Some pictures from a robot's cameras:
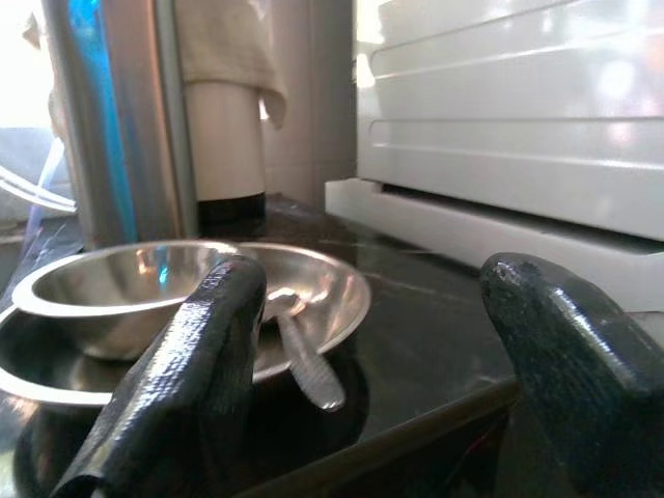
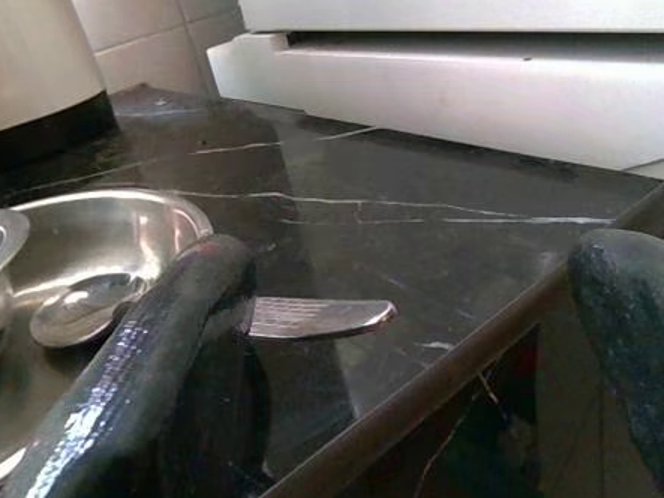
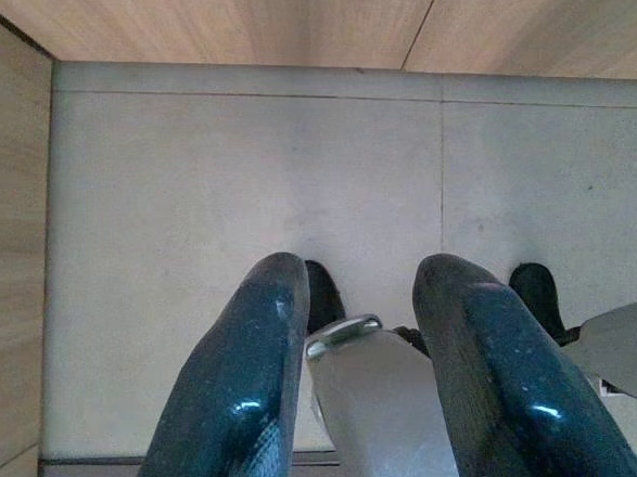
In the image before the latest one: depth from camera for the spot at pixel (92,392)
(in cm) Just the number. 6.4
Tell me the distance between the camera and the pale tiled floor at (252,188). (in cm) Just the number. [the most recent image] 65.8
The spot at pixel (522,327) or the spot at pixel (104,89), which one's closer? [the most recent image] spot at pixel (522,327)
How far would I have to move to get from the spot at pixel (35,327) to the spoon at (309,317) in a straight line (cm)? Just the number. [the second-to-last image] 9.7
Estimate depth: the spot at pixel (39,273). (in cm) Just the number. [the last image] 61.8
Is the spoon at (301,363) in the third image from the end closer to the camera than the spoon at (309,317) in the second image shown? Yes.
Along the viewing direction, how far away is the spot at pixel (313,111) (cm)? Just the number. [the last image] 65.9
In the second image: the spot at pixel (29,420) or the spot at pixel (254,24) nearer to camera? spot at pixel (29,420)
